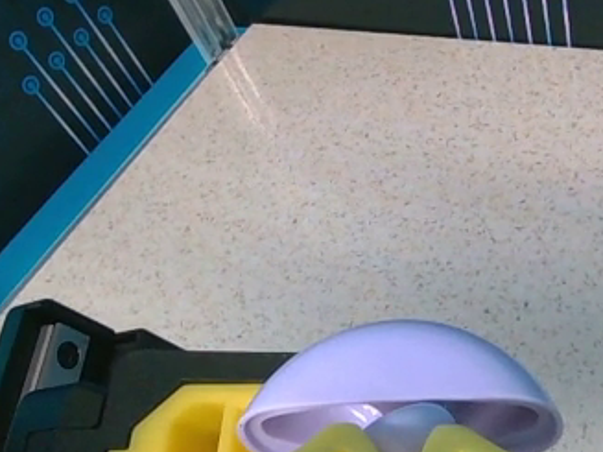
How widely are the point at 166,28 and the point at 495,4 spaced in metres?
0.39

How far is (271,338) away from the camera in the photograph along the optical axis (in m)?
0.54

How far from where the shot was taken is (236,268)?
59.6 cm

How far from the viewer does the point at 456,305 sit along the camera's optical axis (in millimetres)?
495

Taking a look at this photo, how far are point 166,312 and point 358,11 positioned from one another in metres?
0.36

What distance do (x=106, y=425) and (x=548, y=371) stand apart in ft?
1.16

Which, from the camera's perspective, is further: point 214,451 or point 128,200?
point 128,200

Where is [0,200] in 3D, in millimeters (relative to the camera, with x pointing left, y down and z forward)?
(287, -26, 735)

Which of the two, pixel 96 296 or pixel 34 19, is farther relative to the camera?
pixel 34 19

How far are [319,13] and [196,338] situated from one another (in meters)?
0.39

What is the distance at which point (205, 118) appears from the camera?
29.47 inches

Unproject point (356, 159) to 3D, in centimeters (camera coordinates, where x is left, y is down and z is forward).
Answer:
(-4.9, -5.8, 62.7)

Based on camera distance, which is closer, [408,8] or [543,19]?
[543,19]

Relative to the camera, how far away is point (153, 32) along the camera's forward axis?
0.83 m

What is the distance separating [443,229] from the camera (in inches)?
21.31

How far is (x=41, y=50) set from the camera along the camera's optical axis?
733 mm

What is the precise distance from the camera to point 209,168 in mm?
691

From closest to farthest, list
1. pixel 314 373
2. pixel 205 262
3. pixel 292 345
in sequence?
pixel 314 373, pixel 292 345, pixel 205 262

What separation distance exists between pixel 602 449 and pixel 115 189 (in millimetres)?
507

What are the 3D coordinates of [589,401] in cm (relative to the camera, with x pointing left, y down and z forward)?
(-17.2, 10.5, 41.7)

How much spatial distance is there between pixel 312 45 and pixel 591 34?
0.29 metres

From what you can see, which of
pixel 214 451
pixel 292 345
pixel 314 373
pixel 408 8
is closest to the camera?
pixel 314 373

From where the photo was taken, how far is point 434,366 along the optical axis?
0.10 metres
